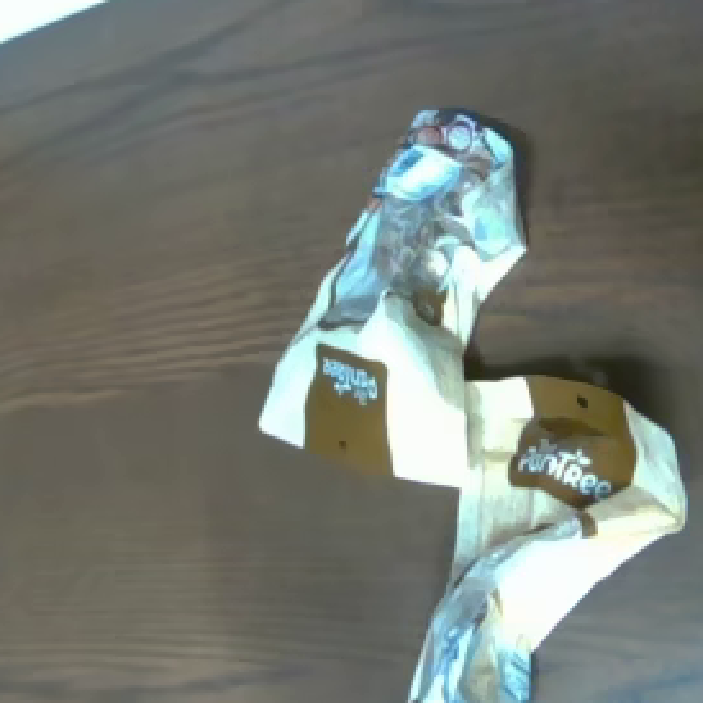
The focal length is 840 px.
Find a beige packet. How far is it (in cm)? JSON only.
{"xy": [365, 404], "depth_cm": 46.0}
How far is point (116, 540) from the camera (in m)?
0.552
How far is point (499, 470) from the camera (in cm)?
44.1
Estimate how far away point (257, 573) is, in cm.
50.3
